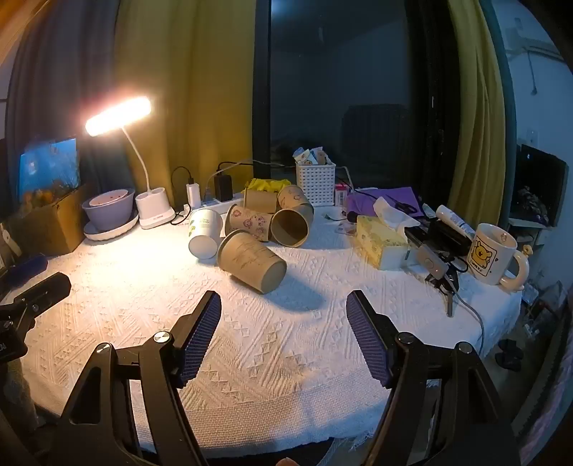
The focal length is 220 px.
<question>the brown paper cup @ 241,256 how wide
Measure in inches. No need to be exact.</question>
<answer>About 2 in.</answer>
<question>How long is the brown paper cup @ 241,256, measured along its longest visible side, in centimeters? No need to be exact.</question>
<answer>About 10 cm.</answer>
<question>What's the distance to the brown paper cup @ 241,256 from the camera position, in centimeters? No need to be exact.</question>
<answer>About 29 cm.</answer>
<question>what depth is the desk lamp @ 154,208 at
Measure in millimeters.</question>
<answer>About 520 mm.</answer>
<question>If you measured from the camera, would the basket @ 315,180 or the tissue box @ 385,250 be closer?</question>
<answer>The tissue box.</answer>
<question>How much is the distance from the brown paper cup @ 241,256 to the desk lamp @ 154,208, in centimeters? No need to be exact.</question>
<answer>About 38 cm.</answer>
